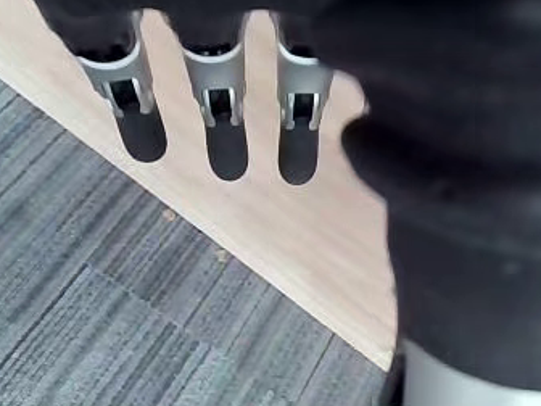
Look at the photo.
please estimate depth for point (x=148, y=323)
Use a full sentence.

The depth at point (x=148, y=323) is 58.1 centimetres.

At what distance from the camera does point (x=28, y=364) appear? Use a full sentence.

From the lens, point (x=28, y=364) is about 52.0 centimetres away.

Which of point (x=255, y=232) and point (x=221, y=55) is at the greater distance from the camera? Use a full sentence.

Of point (x=255, y=232) and point (x=221, y=55), the camera is farther from point (x=255, y=232).

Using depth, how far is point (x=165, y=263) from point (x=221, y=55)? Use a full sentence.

As the crow flies, point (x=165, y=263) to point (x=221, y=55) is 50.5 centimetres.

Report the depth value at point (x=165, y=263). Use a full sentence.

Measured from the camera, point (x=165, y=263) is 61.4 centimetres away.

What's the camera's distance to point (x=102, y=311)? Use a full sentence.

In this image, the depth of point (x=102, y=311) is roughly 56.7 centimetres.

